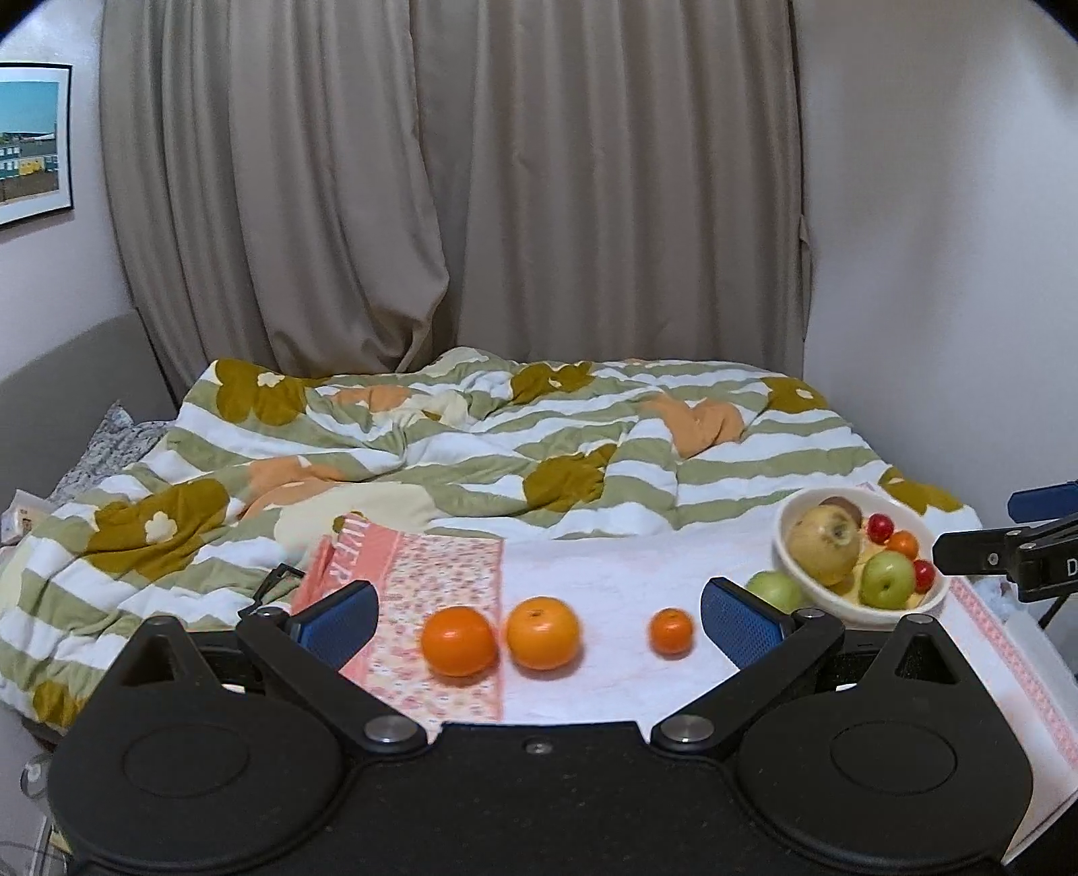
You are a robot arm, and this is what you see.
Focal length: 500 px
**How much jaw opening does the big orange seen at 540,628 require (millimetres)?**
55 mm

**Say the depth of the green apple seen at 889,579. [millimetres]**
352 mm

